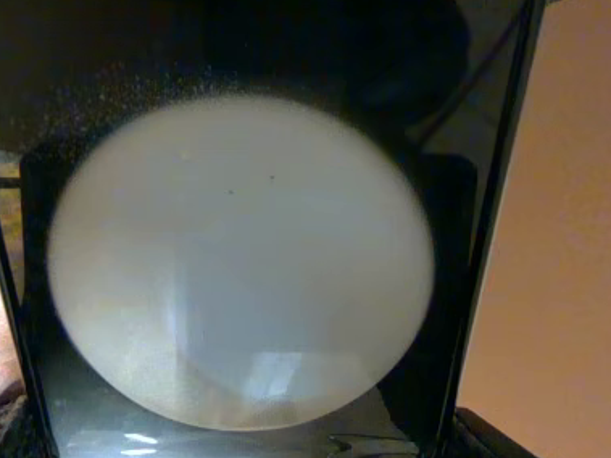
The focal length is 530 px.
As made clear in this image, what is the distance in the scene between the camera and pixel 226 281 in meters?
0.079

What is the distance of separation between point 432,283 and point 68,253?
55 millimetres

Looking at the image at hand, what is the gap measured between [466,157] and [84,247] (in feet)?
0.183

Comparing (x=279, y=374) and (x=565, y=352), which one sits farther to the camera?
(x=565, y=352)

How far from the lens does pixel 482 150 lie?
7.4 centimetres

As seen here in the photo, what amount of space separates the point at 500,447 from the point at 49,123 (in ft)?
0.259

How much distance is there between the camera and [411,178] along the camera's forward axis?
0.075 m

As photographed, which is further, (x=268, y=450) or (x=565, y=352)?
(x=565, y=352)

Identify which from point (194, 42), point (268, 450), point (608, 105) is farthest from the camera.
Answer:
point (608, 105)

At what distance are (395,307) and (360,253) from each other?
0.011m

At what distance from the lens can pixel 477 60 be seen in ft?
0.227

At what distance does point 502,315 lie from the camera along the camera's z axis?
2.793 ft

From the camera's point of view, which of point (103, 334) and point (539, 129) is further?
point (539, 129)

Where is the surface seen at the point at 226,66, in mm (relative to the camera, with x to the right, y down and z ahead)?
(-10, -21, 68)

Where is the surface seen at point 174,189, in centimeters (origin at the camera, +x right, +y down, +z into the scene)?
(-1.9, -0.6, 7.3)

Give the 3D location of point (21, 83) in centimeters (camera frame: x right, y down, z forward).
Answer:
(-3.7, -1.9, 6.6)

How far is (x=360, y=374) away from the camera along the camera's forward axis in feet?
0.289

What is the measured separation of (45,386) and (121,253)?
1.18 inches

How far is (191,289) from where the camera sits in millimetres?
79

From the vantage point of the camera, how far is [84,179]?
71 millimetres

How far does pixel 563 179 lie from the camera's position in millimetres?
818

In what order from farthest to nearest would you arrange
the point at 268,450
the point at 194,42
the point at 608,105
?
the point at 608,105 → the point at 268,450 → the point at 194,42

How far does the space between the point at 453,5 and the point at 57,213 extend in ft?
0.195
